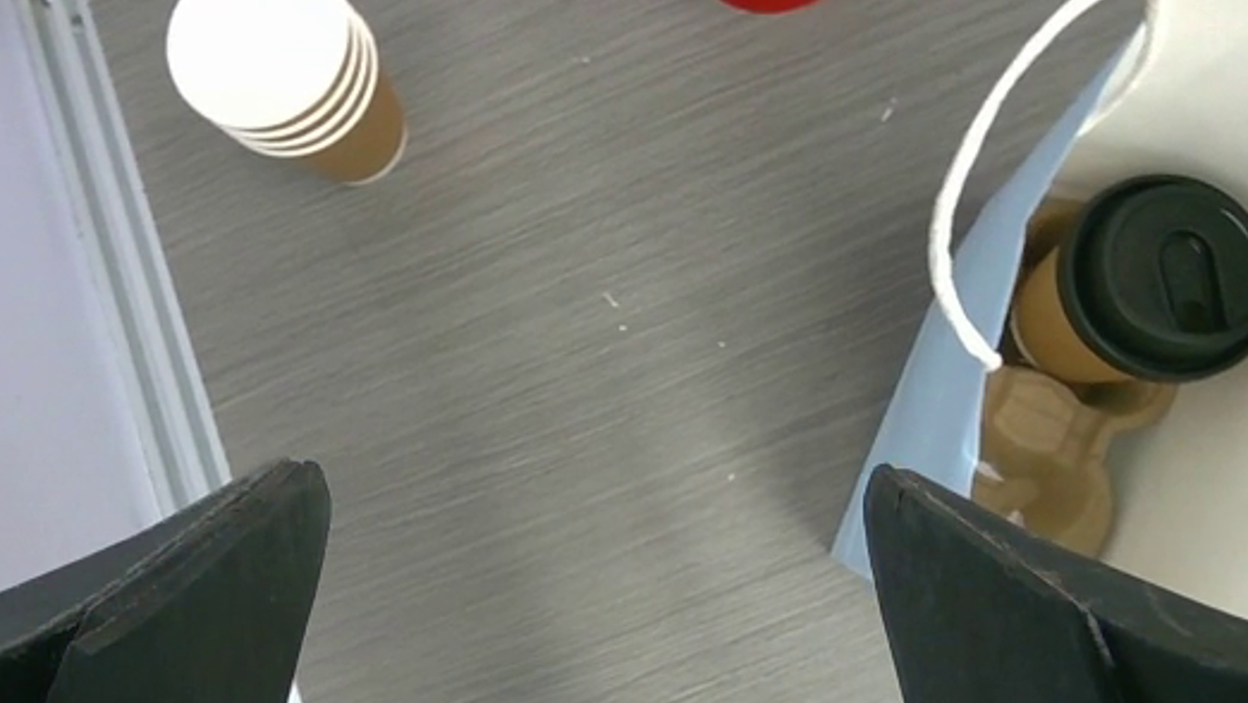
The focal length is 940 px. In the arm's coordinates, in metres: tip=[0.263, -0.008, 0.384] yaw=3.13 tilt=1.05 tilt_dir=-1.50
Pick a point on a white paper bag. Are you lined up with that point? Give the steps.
White paper bag: at (1246, 496)
Spot straight below the gripper: (686, 506)
Error right in the picture ≈ 0.222 m
Error up in the picture ≈ 0.001 m
Picture right, in the arm's axes = (cos(yaw), sin(yaw)) = (cos(3.13), sin(3.13)) = (-1.000, 0.012)
Picture up, in the arm's axes = (-sin(yaw), cos(yaw)) = (-0.012, -1.000)
Move = error right × picture right + error up × picture up = 0.222 × (-1.000, 0.012) + 0.001 × (-0.012, -1.000) = (-0.222, 0.002) m
Goal = tip + move = (0.263, -0.008) + (-0.222, 0.002) = (0.041, -0.006) m
Distance to move = √((-0.222)² + 0.002²) = 0.222 m
Lined up (within 0.02 m)? 0.222 ≥ 0.02, so no
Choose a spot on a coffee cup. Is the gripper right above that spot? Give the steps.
Coffee cup: at (1155, 288)
Spot straight below the gripper: (686, 506)
Error right in the picture ≈ 0.195 m
Error up in the picture ≈ 0.084 m
Picture right, in the arm's axes = (cos(yaw), sin(yaw)) = (cos(3.13), sin(3.13)) = (-1.000, 0.012)
Picture up, in the arm's axes = (-sin(yaw), cos(yaw)) = (-0.012, -1.000)
Move = error right × picture right + error up × picture up = 0.195 × (-1.000, 0.012) + 0.084 × (-0.012, -1.000) = (-0.196, -0.082) m
Goal = tip + move = (0.263, -0.008) + (-0.196, -0.082) = (0.067, -0.090) m
Distance to move = √((-0.196)² + (-0.082)²) = 0.212 m
Lined up (within 0.02 m)? 0.212 ≥ 0.02, so no
